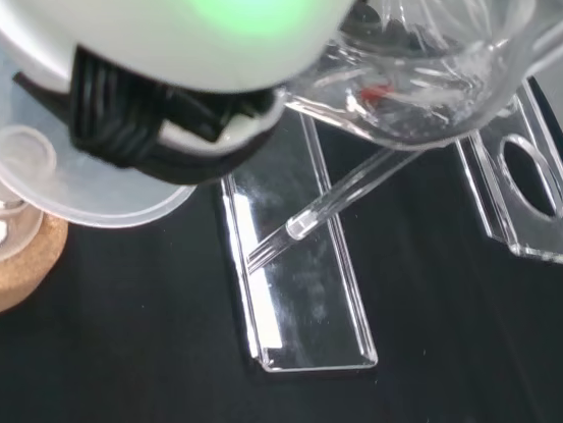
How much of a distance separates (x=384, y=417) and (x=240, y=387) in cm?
10.8

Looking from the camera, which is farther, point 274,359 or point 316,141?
point 316,141

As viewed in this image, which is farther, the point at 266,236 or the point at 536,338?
the point at 536,338

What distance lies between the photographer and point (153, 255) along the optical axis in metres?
0.360

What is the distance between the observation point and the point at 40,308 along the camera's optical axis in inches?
12.17

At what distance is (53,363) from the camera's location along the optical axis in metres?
0.300

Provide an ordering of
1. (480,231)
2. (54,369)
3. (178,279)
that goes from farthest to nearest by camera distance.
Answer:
(480,231) → (178,279) → (54,369)

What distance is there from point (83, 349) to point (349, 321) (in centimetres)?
18.3

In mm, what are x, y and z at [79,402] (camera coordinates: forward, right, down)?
(298, -95, 90)

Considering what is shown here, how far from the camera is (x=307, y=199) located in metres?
0.461

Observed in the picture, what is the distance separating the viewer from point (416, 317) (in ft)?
1.535

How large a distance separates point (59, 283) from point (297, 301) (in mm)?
152

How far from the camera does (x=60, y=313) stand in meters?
0.314

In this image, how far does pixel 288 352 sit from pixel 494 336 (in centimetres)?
21.6

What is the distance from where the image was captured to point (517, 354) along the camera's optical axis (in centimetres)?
51.9

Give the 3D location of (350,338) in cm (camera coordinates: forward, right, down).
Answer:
(41.7, 4.7, 8.6)

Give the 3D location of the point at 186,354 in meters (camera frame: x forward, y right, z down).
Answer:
(0.342, -0.052, 0.078)

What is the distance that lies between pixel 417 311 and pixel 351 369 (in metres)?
0.092

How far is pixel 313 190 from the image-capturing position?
46.9 centimetres

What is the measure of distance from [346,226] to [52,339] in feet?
0.775

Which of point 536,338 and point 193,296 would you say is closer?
point 193,296

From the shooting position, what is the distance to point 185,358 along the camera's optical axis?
1.119 ft

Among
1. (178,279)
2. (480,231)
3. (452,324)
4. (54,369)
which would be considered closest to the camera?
(54,369)
